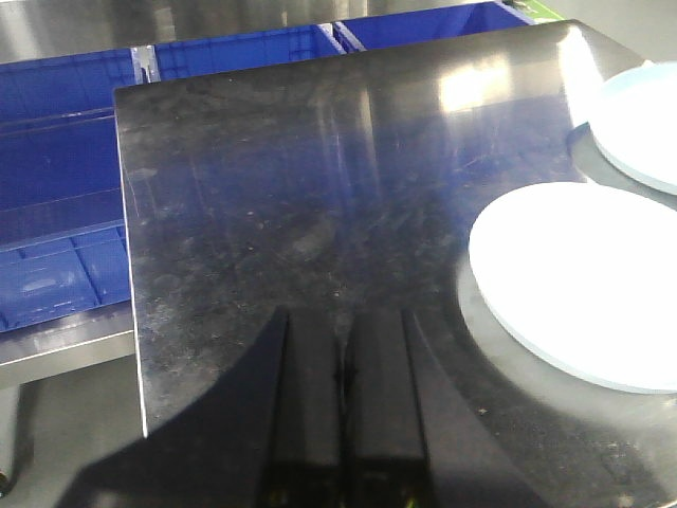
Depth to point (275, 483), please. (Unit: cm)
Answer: Somewhere near 7 cm.
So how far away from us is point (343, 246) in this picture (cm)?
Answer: It's roughly 38 cm from the lens.
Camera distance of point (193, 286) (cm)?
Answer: Depth: 36 cm.
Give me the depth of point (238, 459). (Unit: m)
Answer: It's 0.07 m away.
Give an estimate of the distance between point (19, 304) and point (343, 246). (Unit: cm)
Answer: About 63 cm, straight-line.
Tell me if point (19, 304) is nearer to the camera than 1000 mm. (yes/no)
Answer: yes
